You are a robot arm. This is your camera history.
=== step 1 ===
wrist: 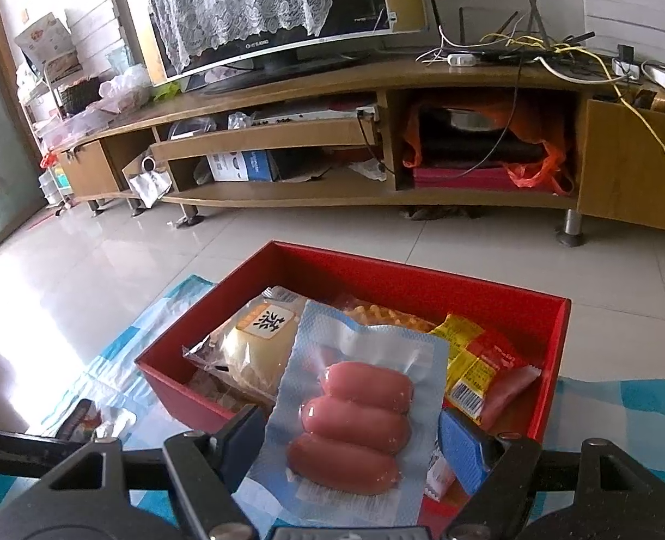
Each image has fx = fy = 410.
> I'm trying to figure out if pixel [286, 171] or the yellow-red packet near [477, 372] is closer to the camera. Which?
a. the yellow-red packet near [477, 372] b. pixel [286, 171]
a
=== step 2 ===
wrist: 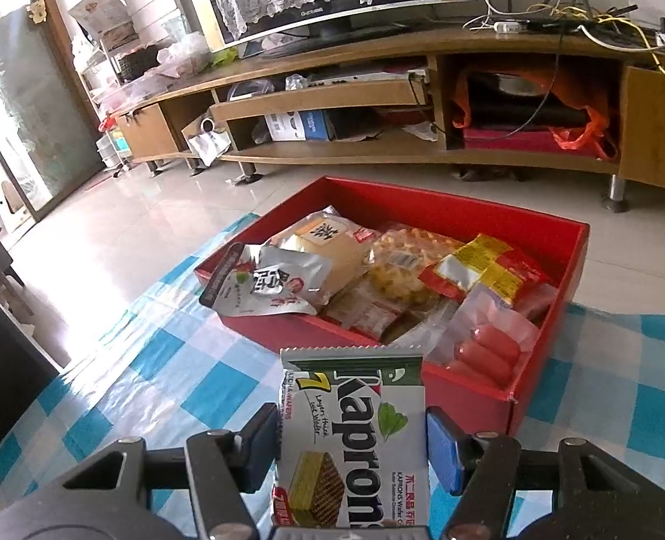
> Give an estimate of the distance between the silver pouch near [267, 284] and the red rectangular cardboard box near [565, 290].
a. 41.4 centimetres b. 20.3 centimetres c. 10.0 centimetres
b
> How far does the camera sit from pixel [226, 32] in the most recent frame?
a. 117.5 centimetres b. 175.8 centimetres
a
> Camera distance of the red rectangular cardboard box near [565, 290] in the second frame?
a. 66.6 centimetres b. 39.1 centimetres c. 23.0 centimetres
c
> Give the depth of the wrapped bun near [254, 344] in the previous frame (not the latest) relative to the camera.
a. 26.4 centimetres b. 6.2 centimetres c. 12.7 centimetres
a
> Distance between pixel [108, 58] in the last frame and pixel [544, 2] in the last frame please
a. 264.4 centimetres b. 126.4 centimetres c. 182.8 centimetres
c
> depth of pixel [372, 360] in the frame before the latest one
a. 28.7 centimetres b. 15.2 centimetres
b
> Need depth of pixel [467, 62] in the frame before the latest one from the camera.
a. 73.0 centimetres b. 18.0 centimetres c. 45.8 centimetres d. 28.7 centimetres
a
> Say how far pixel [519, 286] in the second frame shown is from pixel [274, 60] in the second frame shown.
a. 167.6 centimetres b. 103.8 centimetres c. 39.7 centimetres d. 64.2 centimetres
b
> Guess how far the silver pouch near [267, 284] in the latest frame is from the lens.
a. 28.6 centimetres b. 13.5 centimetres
a
